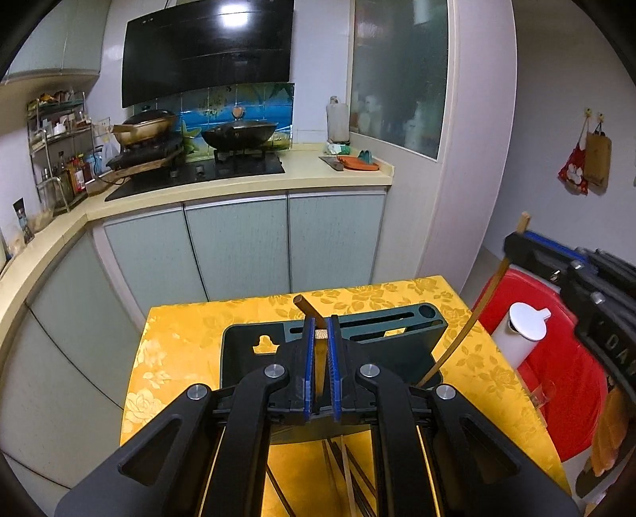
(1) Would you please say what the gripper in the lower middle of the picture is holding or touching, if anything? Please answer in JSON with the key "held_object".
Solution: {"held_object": "a wooden stick-like utensil"}
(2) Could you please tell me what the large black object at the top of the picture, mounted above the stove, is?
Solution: A range hood
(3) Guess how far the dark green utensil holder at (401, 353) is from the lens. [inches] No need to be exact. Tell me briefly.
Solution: The dark green utensil holder at (401, 353) sits about 9 inches away.
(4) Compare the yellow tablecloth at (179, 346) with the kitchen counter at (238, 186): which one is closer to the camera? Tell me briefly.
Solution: The yellow tablecloth is closest.
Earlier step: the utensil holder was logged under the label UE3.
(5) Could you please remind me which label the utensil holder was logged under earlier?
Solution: The utensil holder was logged under the label UE3.
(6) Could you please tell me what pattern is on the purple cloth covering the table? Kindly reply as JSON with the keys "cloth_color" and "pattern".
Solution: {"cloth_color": "yellow, not purple", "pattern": "floral"}
